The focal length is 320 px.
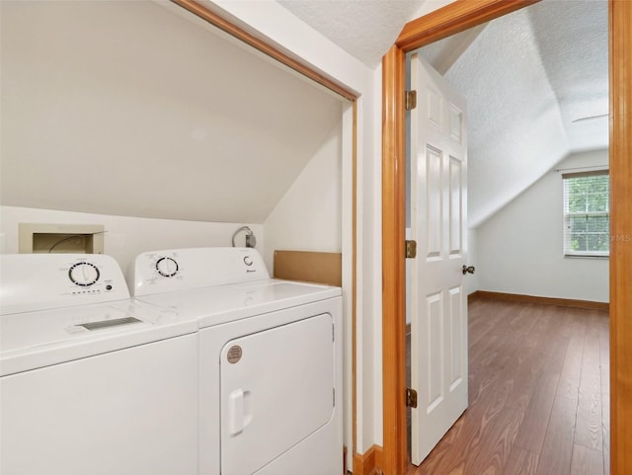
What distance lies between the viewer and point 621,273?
38.7 inches

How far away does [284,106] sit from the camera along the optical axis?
60.2 inches

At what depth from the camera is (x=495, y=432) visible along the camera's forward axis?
178 centimetres

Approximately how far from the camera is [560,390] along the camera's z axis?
2.25m

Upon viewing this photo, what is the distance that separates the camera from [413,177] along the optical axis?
1517 mm

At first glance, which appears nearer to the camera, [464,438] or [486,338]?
[464,438]

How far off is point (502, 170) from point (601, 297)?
2.72 metres

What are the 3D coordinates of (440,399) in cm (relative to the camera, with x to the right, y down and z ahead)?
(67, 87, 171)

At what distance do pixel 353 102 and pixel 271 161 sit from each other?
1.75ft

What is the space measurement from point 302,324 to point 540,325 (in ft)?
13.0

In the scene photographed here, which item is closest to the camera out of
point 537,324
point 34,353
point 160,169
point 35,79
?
point 34,353

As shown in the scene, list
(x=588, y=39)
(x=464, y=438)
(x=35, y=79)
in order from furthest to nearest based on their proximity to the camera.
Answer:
(x=588, y=39), (x=464, y=438), (x=35, y=79)

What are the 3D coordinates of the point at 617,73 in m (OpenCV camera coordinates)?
(0.94, -0.51, 0.98)

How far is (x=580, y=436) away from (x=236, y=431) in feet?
6.34

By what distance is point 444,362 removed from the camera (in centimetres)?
174

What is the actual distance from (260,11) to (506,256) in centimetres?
568

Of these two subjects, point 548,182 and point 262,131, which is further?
point 548,182

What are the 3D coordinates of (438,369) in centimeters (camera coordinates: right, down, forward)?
(65, 70, 168)

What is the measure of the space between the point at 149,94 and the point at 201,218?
0.74 metres

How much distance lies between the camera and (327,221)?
1.74m

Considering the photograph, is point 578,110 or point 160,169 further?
point 578,110

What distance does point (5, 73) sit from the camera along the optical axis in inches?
36.2

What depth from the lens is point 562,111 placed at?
3.29 meters
